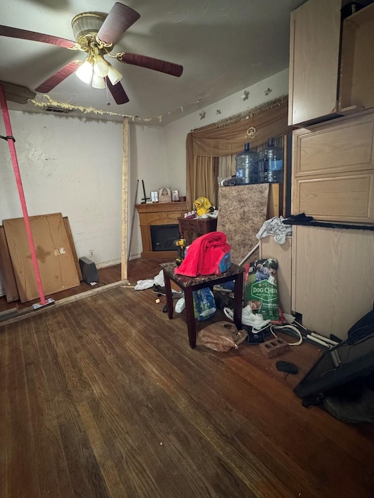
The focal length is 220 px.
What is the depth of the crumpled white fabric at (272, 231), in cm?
208.4
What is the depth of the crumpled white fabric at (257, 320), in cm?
196.4
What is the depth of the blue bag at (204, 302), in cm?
213.5
